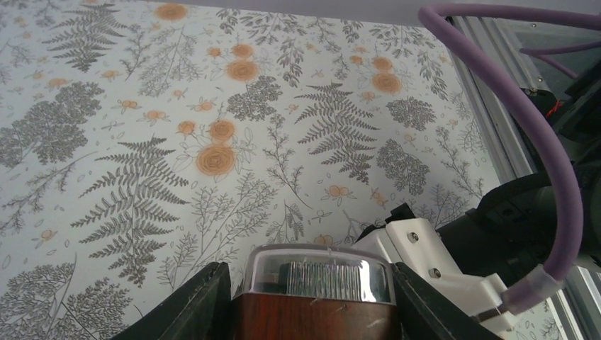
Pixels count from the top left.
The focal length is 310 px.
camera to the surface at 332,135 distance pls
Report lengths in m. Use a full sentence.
The surface at 332,135 appears at a camera distance of 0.359 metres.

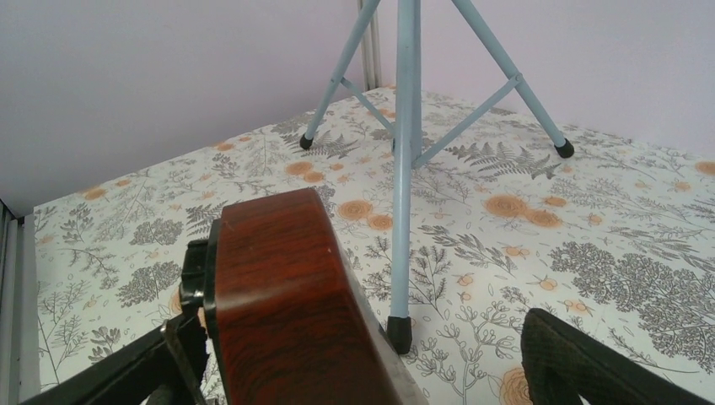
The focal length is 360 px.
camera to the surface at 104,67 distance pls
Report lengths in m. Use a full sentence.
The surface at 104,67 appears at a camera distance of 0.552 metres.

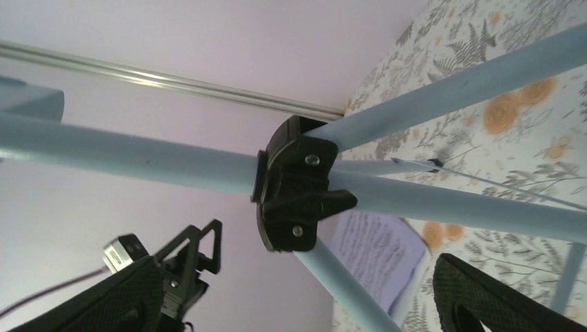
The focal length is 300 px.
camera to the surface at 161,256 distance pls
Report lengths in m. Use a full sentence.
The surface at 161,256 appears at a camera distance of 0.333 metres.

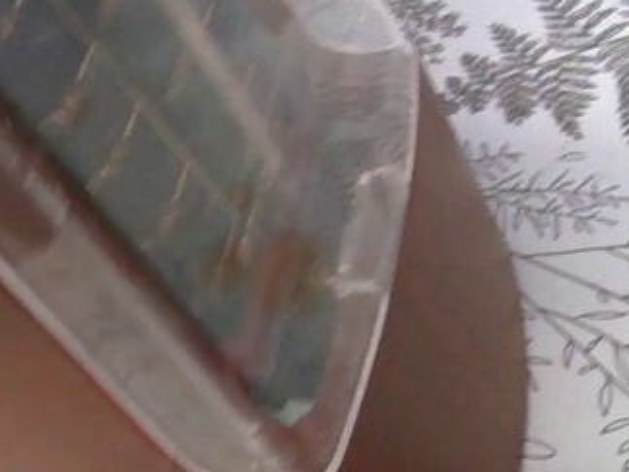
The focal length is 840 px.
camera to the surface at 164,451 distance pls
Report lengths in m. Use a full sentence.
The surface at 164,451 appears at a camera distance of 0.097 metres.

